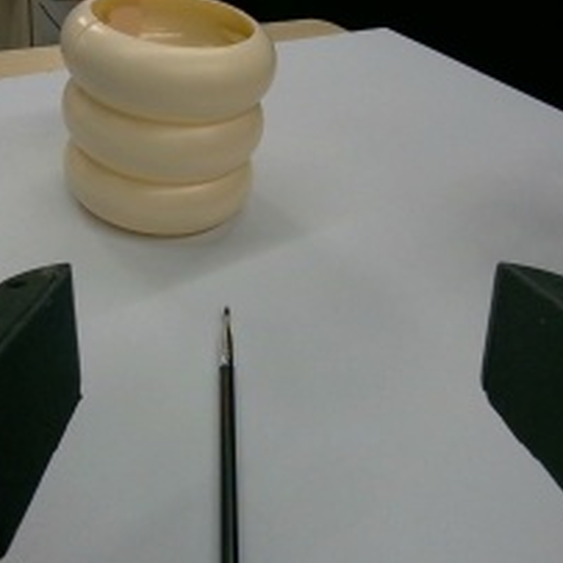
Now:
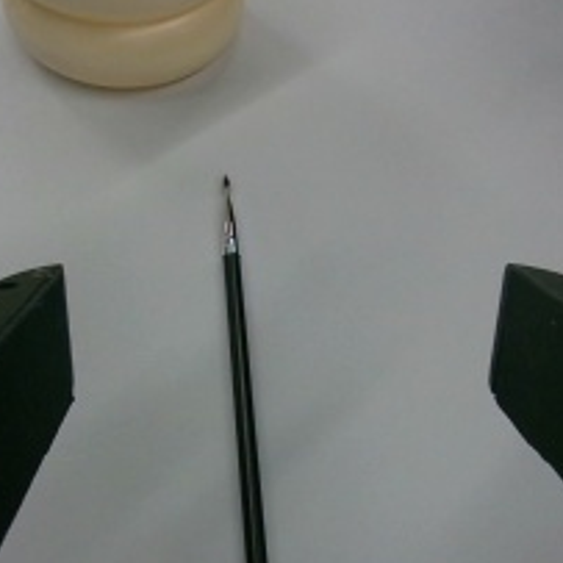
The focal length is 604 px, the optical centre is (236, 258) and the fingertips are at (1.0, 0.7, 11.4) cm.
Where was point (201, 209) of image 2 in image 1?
[203, 331]
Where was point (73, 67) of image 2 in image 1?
[112, 212]
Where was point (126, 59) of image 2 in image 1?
[155, 211]
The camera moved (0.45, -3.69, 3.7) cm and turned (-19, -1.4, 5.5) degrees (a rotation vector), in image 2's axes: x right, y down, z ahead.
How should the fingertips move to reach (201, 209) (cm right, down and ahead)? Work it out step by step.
Match in image 1: (203, 331)
Lens distortion: small
Corrected for the turn = (203, 331) rotated by (19, 1.4, -5.5) degrees = (215, 131)
Disparity in y = 131 − 209 = -78 px
Pixels from centre = 131 − 258 = -127 px
Depth = (focal length × move down − pixels from centre × move ahead) / disparity = (604 × (-3.69) − (-127) × 3.7) / (-78) = (-2228.76 − (-469.9)) / (-78) = -1758.86 / (-78) = 22.5 cm
Right of the camera = (x − centre x) × depth / focal length = (201 − 236) × 22.5 / 604 = -1.3 cm
Down from the camera = (y − centre y) × depth / focal length = (209 − 258) × 22.5 / 604 = -1.8 cm
From the fingertips = (right, down, depth) − fingertips = (-1.3, -1.8, 22.5) − (1.0, 0.7, 11.4) = (-2.3, -2.5, 11.1) cm
Between the fingers? no
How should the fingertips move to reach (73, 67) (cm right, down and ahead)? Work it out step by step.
Match in image 1: (112, 212)
Lens distortion: small
Corrected for the turn = (112, 212) rotated by (19, 1.4, -5.5) degrees = (104, 11)
Disparity in y = 11 − 67 = -56 px
Pixels from centre = 11 − 258 = -247 px
Depth = (focal length × move down − pixels from centre × move ahead) / disparity = (604 × (-3.69) − (-247) × 3.7) / (-56) = (-2228.76 − (-913.9)) / (-56) = -1314.86 / (-56) = 23.5 cm
Right of the camera = (x − centre x) × depth / focal length = (73 − 236) × 23.5 / 604 = -6.3 cm
Down from the camera = (y − centre y) × depth / focal length = (67 − 258) × 23.5 / 604 = -7.4 cm
From the fingertips = (right, down, depth) − fingertips = (-6.3, -7.4, 23.5) − (1.0, 0.7, 11.4) = (-7.3, -8.1, 12.1) cm
Between the fingers? no
